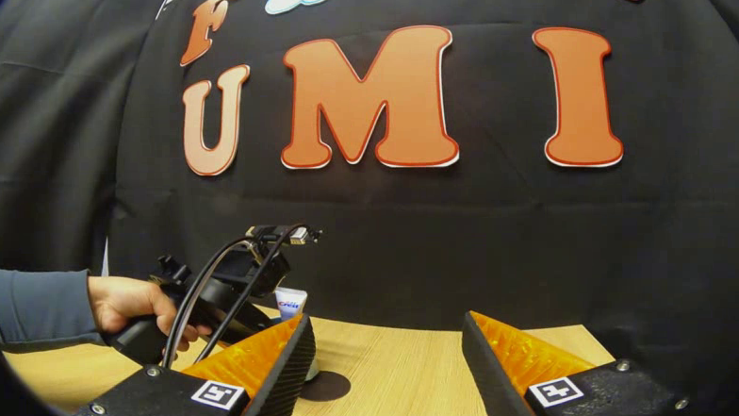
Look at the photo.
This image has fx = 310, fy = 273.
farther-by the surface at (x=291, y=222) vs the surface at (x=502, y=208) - 154 millimetres
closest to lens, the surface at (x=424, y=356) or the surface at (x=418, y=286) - the surface at (x=424, y=356)
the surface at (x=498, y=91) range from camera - 448 millimetres
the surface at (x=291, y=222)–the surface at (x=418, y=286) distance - 301 millimetres
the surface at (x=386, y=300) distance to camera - 590 millimetres
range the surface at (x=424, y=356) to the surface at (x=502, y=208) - 320 millimetres
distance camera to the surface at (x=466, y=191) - 498 millimetres
